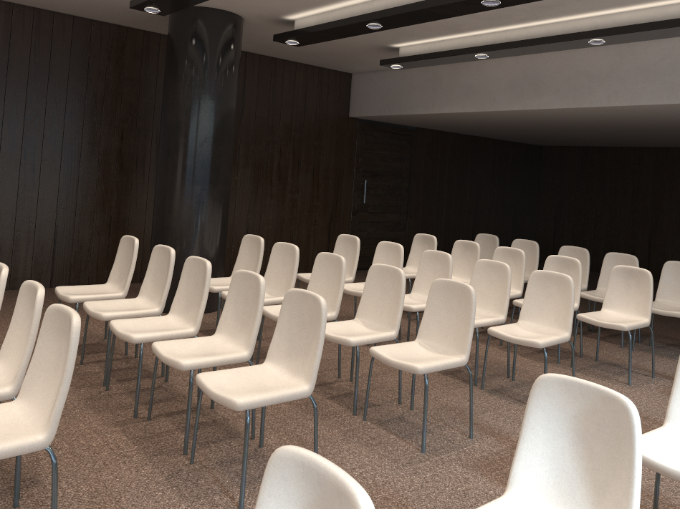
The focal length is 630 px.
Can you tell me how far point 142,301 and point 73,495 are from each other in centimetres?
197

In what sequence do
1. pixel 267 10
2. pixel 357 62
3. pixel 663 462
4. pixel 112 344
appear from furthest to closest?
pixel 357 62 > pixel 267 10 > pixel 112 344 > pixel 663 462

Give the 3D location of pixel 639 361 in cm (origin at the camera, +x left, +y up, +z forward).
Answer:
(-277, -97, 609)

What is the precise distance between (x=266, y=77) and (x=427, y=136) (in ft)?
11.5

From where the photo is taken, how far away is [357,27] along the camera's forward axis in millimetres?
5649

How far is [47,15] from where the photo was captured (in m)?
6.71

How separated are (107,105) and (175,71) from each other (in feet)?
5.04

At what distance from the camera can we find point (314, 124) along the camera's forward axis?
30.7ft

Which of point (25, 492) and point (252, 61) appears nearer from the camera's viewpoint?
point (25, 492)

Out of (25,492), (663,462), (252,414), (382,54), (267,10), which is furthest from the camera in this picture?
(382,54)

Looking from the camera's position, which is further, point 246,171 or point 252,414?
point 246,171

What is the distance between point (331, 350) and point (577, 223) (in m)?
8.73

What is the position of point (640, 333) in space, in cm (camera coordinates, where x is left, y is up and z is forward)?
(-313, -80, 682)

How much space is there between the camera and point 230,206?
8.63 m

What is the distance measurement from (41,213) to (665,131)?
26.8 ft

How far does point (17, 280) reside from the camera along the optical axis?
7.04 metres

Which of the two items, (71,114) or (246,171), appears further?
(246,171)

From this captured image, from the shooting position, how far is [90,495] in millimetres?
3028

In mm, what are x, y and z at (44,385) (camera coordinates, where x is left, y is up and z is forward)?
(1218, -532, 2690)

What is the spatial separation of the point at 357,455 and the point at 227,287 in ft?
7.85

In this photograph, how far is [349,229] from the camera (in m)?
10.1

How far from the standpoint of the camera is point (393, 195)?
10687 mm

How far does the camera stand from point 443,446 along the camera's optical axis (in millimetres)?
3867
